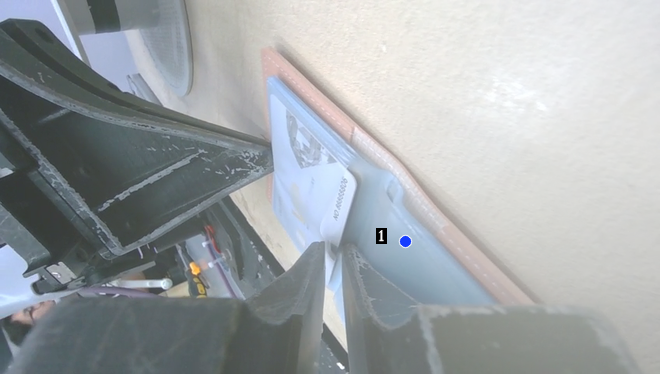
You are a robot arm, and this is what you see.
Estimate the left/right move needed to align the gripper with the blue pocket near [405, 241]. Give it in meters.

right 0.025 m

